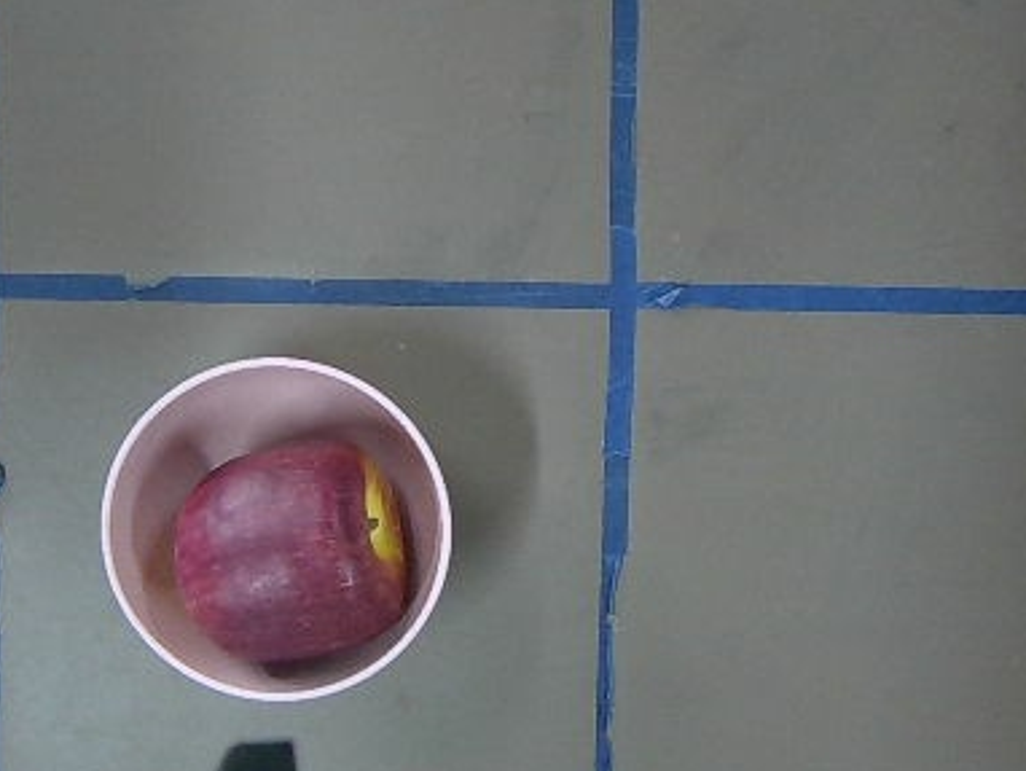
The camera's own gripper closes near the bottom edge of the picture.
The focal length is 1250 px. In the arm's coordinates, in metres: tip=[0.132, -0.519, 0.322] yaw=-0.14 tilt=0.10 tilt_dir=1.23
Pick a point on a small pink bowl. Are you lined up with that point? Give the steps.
Small pink bowl: at (240, 406)
Going straight down, the gripper lands at: (602, 456)
Offset right in the image ≈ -0.135 m
Offset up in the image ≈ 0.023 m
Image right, in the arm's axes = (cos(yaw), sin(yaw)) = (cos(-0.14), sin(-0.14)) = (0.990, -0.140)
Image up, in the arm's axes = (-sin(yaw), cos(yaw)) = (0.140, 0.990)
Move = offset right × image right + offset up × image up = -0.135 × (0.990, -0.140) + 0.023 × (0.140, 0.990) = (-0.130, 0.042) m
Target = tip + move = (0.132, -0.519) + (-0.130, 0.042) = (0.002, -0.477) m
Distance to move = √((-0.130)² + 0.042²) = 0.137 m
Lined up (within 0.02 m)? 0.137 ≥ 0.02, so no
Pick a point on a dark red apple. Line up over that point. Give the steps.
Dark red apple: at (288, 546)
Going straight down, the gripper lands at: (602, 456)
Offset right in the image ≈ -0.106 m
Offset up in the image ≈ -0.019 m
Image right, in the arm's axes = (cos(yaw), sin(yaw)) = (cos(-0.14), sin(-0.14)) = (0.990, -0.140)
Image up, in the arm's axes = (-sin(yaw), cos(yaw)) = (0.140, 0.990)
Move = offset right × image right + offset up × image up = -0.106 × (0.990, -0.140) + (-0.019) × (0.140, 0.990) = (-0.108, -0.004) m
Target = tip + move = (0.132, -0.519) + (-0.108, -0.004) = (0.024, -0.523) m
Distance to move = √((-0.108)² + (-0.004)²) = 0.108 m
Already lined up (within 0.02 m)? 0.108 ≥ 0.02, so no
